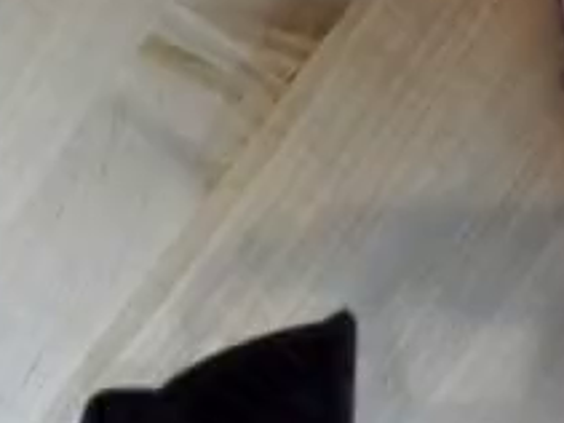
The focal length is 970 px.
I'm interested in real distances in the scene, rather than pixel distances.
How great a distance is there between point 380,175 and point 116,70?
0.090 metres

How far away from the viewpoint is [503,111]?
0.292 m

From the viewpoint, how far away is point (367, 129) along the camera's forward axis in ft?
0.983

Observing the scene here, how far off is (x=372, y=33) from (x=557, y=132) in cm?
6.4

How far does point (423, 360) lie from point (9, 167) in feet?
0.477

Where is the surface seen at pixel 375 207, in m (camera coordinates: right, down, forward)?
(0.029, -0.001, 0.297)

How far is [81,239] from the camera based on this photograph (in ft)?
1.032

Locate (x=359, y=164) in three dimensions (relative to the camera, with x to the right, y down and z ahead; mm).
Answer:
(24, -14, 299)

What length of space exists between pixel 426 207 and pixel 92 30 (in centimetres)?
12.0

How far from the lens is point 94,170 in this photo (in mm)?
316

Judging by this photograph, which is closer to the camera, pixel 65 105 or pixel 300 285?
pixel 300 285

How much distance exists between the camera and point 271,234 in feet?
0.993

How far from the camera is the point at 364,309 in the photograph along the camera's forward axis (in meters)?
0.295

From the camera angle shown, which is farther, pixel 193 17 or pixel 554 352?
pixel 193 17

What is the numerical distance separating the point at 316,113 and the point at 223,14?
43 millimetres

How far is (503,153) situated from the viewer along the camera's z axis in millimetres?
291

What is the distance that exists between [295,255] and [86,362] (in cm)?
7.5

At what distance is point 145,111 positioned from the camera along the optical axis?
1.031 feet

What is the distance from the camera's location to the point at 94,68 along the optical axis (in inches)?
12.55

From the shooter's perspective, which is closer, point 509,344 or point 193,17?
point 509,344

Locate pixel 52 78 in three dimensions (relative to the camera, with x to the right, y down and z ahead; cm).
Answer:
(-7.2, -4.1, 32.1)
